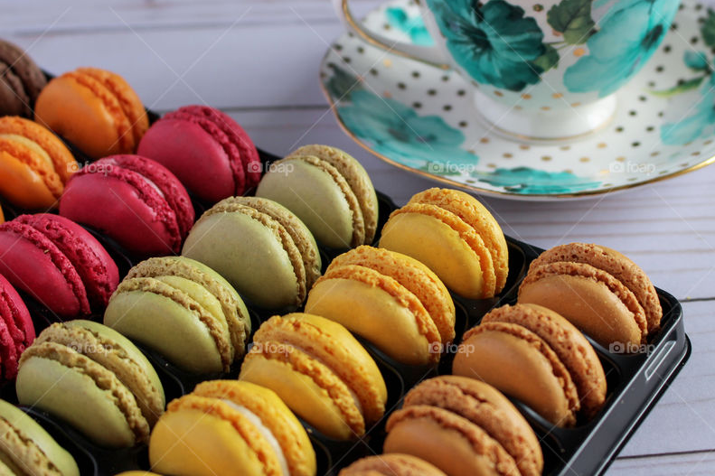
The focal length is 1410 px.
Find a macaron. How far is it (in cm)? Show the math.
Pixel: (535, 361)
Opposite edges: (466, 331), (604, 397)
Size in the image = √((604 − 466)² + (397 − 331)²) = 153 px
Actual size ≈ 3.9 cm
Distance = focal length × actual size / size in the image = 1410 × 3.9 / 153 = 35.9 cm
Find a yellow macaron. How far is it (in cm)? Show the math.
Pixel: (318, 373)
Opposite edges: (257, 331), (381, 416)
Size in the image = √((381 − 257)² + (416 − 331)²) = 150 px
Actual size ≈ 3.8 cm
Distance = focal length × actual size / size in the image = 1410 × 3.8 / 150 = 35.7 cm
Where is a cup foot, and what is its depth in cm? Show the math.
Pixel: (545, 120)
Opposite edges: (480, 116), (608, 120)
Size in the image = √((608 − 480)² + (120 − 116)²) = 128 px
Actual size ≈ 4.4 cm
Distance = focal length × actual size / size in the image = 1410 × 4.4 / 128 = 48.5 cm
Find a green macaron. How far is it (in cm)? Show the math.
Pixel: (91, 383)
Opposite edges: (28, 349), (156, 419)
Size in the image = √((156 − 28)² + (419 − 349)²) = 146 px
Actual size ≈ 3.7 cm
Distance = focal length × actual size / size in the image = 1410 × 3.7 / 146 = 35.7 cm
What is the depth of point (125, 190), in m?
0.411
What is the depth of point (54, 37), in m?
0.561
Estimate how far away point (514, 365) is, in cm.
35.4
